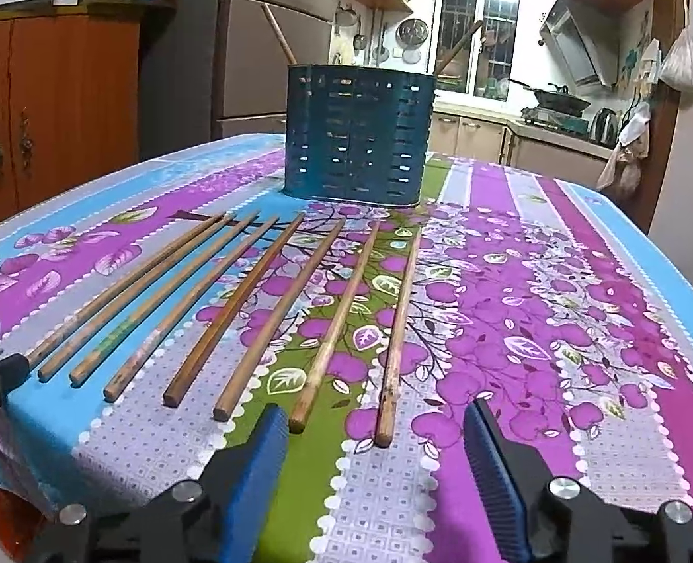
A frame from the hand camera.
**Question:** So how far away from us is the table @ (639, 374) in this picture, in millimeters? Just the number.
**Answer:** 189

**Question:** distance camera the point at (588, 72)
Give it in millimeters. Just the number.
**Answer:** 1960

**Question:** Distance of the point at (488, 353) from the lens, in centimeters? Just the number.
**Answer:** 20.3

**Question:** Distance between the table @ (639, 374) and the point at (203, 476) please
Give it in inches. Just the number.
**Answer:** 9.1

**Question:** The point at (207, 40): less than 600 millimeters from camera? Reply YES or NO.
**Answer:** NO

